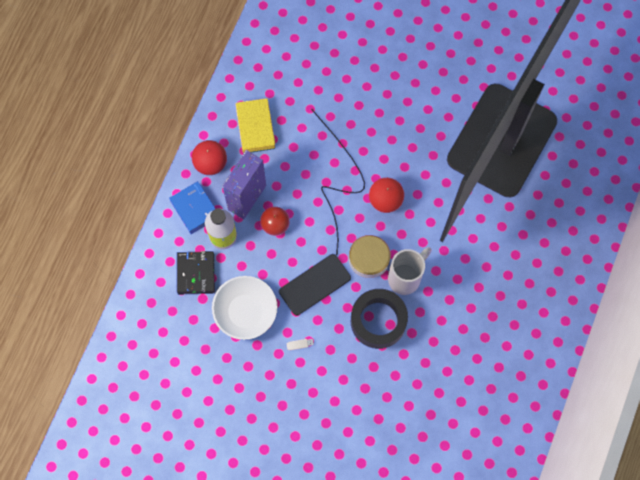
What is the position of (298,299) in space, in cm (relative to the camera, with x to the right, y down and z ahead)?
(-4.4, 12.1, 243.6)

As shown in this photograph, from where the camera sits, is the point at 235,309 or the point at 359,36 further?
the point at 359,36

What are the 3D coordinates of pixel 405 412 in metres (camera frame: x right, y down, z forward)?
(0.170, 0.343, 2.383)

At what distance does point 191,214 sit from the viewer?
2462 millimetres

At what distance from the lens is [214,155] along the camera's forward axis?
2.46 meters

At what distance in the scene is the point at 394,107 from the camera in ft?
8.40

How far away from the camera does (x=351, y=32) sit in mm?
2609

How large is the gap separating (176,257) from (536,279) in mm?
739

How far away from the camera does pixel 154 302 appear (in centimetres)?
244.2

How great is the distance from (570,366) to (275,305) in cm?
60.6

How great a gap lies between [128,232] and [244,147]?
789 millimetres

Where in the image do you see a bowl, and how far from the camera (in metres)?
[244,307], 2.436 metres

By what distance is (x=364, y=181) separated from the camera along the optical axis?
2511 mm

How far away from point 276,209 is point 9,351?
1032 mm

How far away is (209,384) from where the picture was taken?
239.6cm

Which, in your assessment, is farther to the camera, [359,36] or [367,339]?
[359,36]

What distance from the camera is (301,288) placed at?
8.014 ft
